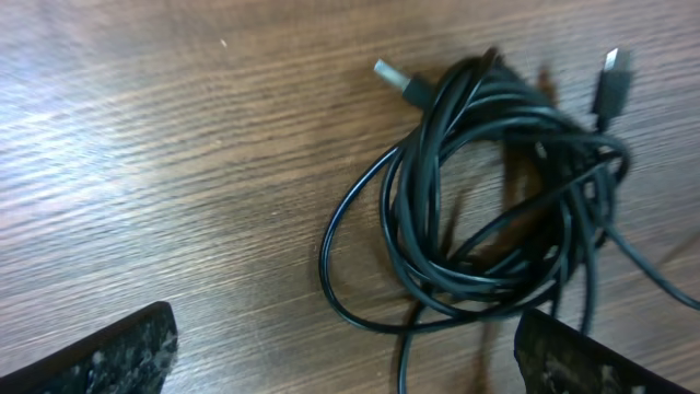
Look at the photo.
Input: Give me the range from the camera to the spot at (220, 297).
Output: 5.2 in.
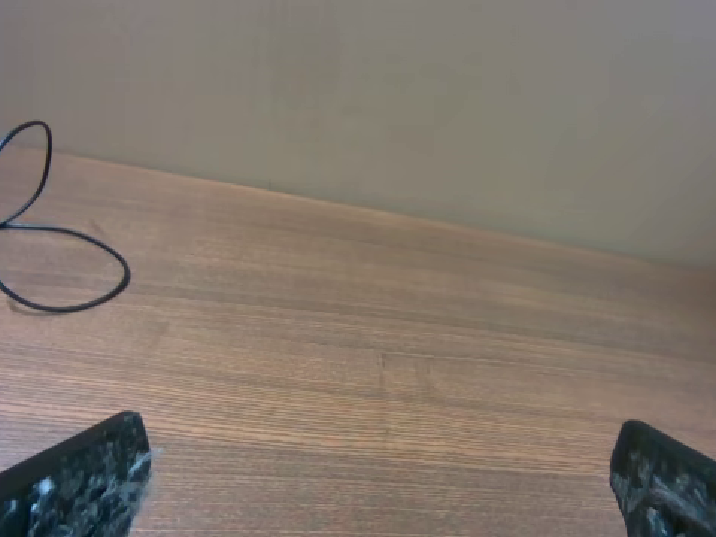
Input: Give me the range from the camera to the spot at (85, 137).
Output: 23.1 in.
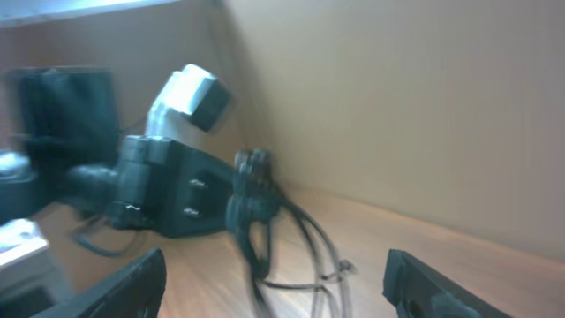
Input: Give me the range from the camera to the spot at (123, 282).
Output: 2.7 in.
